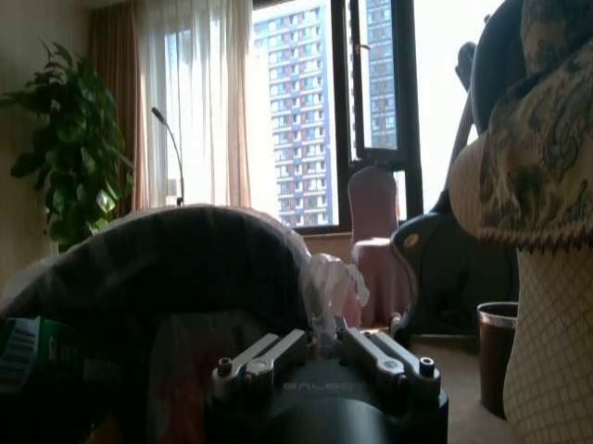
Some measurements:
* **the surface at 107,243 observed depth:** 218 millimeters
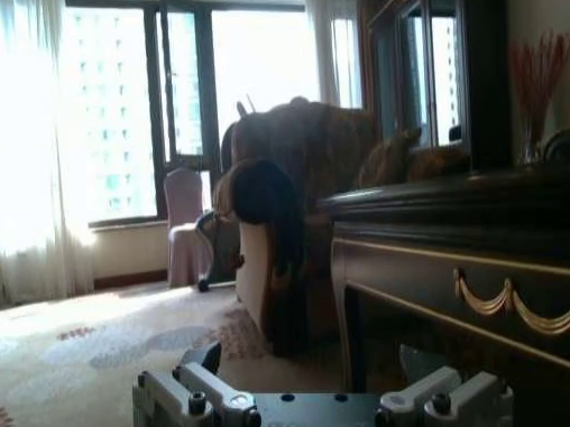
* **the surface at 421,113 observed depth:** 3756 millimeters
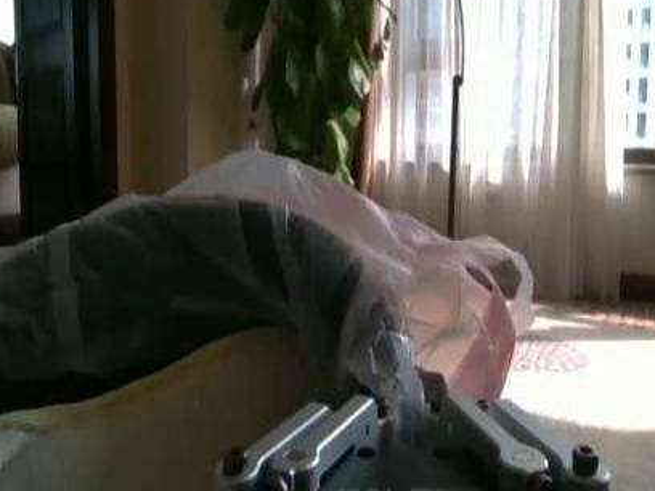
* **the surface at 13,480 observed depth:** 193 millimeters
